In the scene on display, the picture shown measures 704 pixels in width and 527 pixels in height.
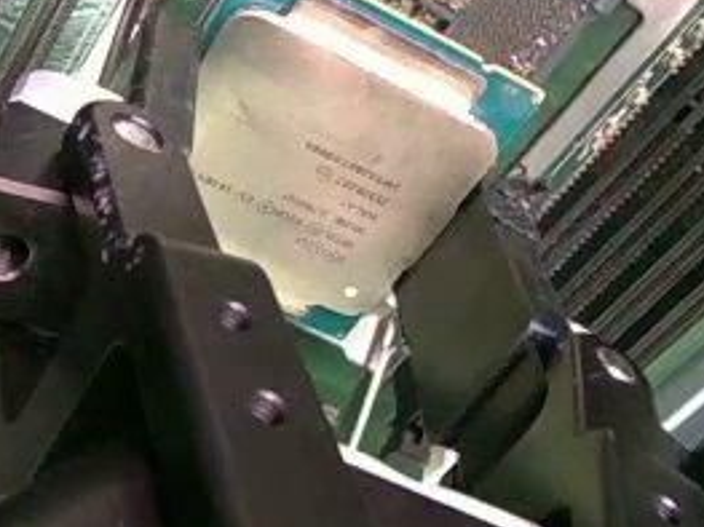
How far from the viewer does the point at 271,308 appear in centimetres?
9.0

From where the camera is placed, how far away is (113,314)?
92mm

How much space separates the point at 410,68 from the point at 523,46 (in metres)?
0.029

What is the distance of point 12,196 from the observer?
103 millimetres

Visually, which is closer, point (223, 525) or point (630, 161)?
point (223, 525)

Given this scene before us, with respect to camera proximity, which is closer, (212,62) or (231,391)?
(231,391)

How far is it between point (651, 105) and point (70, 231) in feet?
0.351

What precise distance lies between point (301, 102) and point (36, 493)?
0.271 ft

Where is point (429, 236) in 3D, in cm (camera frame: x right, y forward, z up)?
(1.1, 15.6, 0.4)

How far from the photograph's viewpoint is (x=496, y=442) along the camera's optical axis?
12.6cm

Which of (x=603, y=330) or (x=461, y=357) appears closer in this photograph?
(x=461, y=357)

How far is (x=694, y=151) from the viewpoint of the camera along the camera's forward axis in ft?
0.596

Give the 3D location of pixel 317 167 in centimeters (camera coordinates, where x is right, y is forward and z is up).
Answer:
(-0.5, 14.9, 1.4)

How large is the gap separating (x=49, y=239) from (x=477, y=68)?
0.070m

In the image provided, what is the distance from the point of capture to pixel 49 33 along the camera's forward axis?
0.530ft

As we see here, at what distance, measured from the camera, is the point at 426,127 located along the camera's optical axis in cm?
14.6

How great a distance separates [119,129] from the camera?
11.1 cm

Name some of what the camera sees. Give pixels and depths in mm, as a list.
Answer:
- cpu (333,177): 150 mm
